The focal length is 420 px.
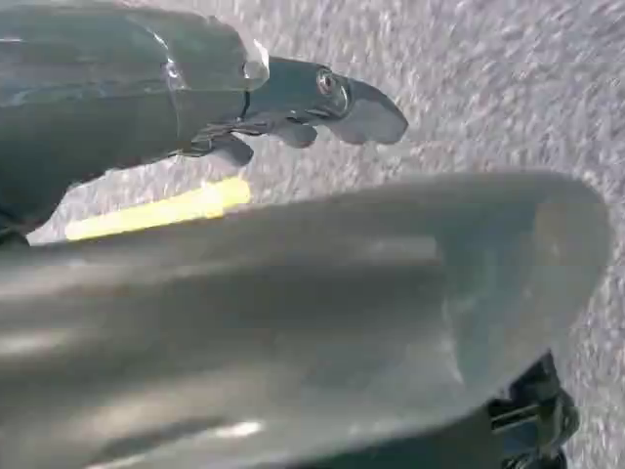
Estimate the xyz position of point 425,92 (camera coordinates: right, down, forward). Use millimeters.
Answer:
(157, -197, 578)

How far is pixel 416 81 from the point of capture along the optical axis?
58.3 cm

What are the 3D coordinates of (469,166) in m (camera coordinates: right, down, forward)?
(0.211, -0.091, 0.559)

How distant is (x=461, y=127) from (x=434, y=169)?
0.214 feet

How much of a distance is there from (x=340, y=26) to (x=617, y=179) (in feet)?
1.401

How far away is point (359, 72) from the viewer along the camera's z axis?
2.031ft

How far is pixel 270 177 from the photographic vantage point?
2.307 feet

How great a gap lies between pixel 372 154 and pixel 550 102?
0.775ft

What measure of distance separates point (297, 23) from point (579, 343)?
608 mm

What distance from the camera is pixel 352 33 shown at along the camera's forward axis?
2.034 ft

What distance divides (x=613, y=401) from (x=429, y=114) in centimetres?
43.0

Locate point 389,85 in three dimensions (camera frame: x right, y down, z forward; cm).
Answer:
(11.1, -21.4, 60.1)

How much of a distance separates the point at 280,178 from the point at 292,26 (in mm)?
241

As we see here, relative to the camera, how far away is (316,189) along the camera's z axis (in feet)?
2.185

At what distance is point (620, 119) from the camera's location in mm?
478

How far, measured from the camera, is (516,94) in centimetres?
52.7

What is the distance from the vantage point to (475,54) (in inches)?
21.47

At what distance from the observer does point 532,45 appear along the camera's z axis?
513 mm
